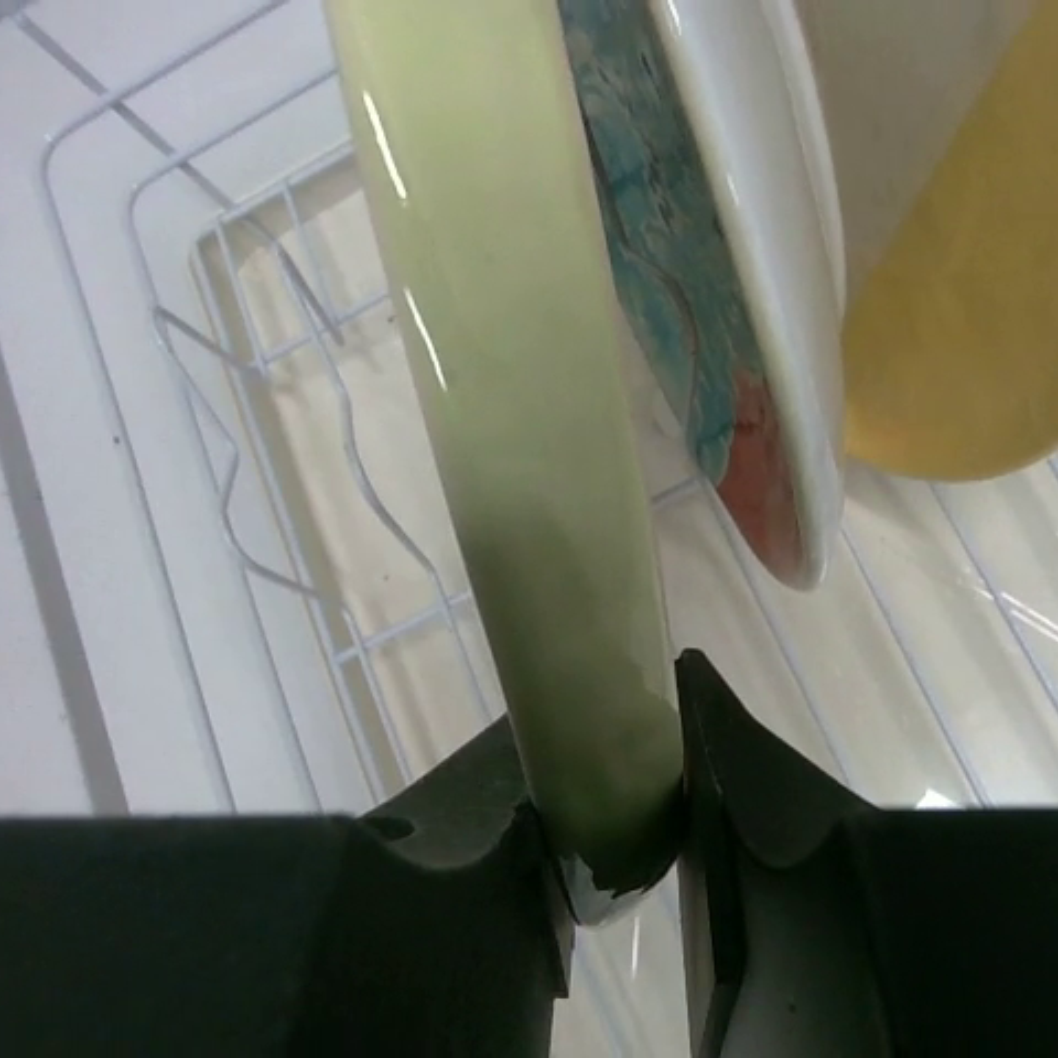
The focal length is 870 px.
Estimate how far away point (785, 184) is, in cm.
11.3
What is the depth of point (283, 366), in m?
0.327
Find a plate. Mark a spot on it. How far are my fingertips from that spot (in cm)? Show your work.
Where the fingertips would meet: pixel (625, 671), depth: about 14.9 cm
Plate: pixel (457, 89), depth: about 6.2 cm
Ahead = object depth - fingertip depth = 6.2 - 14.9 = -8.7 cm
Right of the fingertips: about -1.1 cm
Down from the fingertips: about -5.5 cm
Straight-line distance = sqrt(ahead^2 + right^2 + down^2) = sqrt((-8.7)^2 + (-1.1)^2 + (-5.5)^2) = 10.4 cm
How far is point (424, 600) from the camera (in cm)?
30.3
